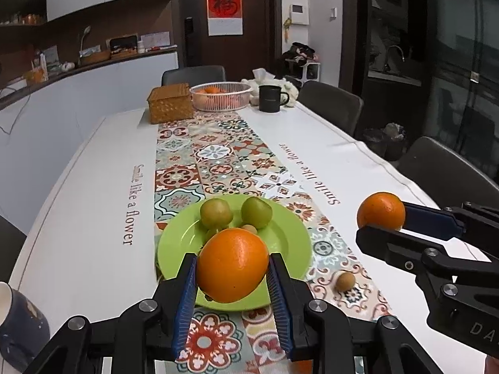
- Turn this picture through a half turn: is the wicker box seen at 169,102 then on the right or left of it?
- Right
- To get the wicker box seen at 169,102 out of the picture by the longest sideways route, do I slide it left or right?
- Right
